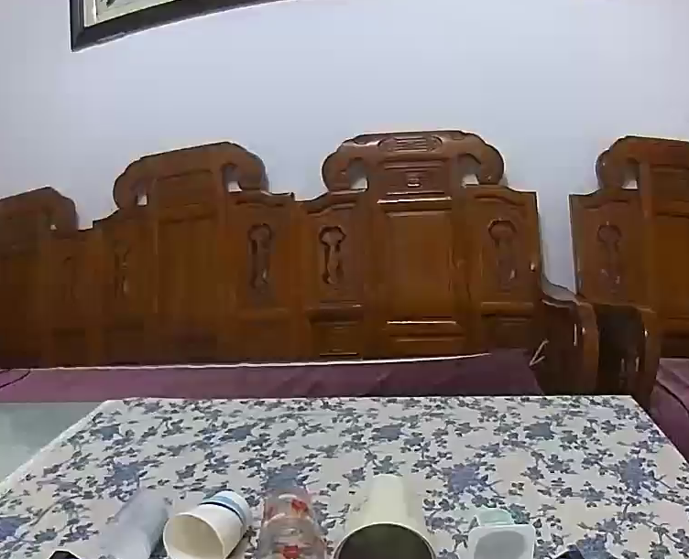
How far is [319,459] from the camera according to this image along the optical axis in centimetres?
74.8

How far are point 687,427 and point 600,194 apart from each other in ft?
2.655

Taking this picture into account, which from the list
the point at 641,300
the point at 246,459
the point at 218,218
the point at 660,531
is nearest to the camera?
the point at 660,531

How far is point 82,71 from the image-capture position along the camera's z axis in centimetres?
179.6

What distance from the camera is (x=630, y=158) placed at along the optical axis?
1528 mm

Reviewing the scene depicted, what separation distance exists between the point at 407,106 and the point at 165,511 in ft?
4.573

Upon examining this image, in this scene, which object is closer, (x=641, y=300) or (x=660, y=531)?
(x=660, y=531)

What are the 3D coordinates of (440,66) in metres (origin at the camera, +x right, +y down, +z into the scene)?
(0.288, -0.657, 1.617)

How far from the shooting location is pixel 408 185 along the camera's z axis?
164.6 cm

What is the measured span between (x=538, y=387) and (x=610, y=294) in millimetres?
461

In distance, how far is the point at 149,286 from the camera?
1.759 m

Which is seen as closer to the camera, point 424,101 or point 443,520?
point 443,520

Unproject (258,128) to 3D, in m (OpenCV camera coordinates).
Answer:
(-0.260, -0.484, 1.729)

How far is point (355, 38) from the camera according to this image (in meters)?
1.644

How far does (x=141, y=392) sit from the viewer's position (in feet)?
4.717

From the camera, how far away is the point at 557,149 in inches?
62.49

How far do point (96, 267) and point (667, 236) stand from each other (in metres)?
1.827

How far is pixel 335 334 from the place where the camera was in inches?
64.55

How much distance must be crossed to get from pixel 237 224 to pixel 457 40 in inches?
34.84

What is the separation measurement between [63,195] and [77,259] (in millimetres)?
255

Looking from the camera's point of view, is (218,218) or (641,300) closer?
(641,300)

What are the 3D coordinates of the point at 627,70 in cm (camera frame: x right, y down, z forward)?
(86.1, -68.9, 151.7)

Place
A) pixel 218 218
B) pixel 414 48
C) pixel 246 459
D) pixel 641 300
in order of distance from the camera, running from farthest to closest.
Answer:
pixel 218 218, pixel 414 48, pixel 641 300, pixel 246 459
